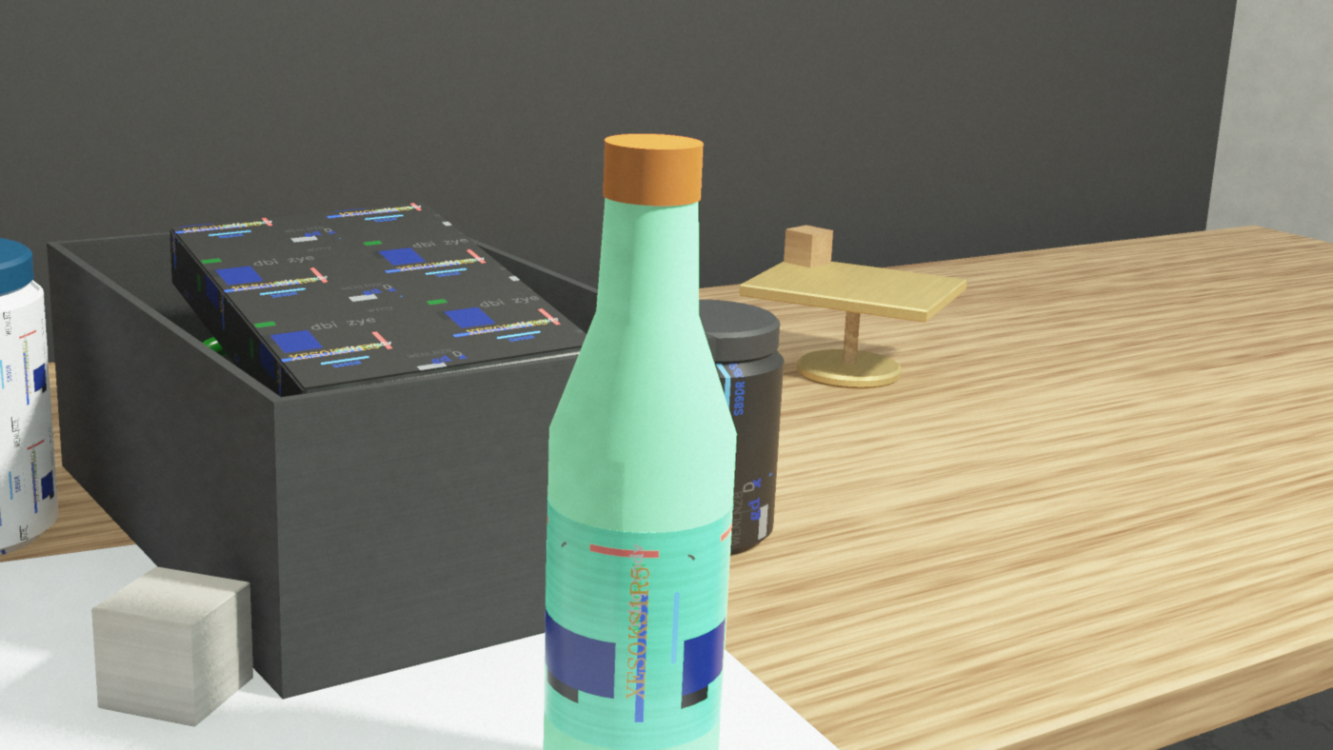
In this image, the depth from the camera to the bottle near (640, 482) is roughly 50 cm.
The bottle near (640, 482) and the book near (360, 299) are 27 cm apart.
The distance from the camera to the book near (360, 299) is 73 cm.
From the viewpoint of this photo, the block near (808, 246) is 111 cm away.
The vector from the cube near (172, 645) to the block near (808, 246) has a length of 60 cm.
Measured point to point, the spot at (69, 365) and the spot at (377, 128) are 42 cm apart.
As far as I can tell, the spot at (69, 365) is 83 cm from the camera.
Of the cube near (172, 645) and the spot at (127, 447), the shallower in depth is the cube near (172, 645).
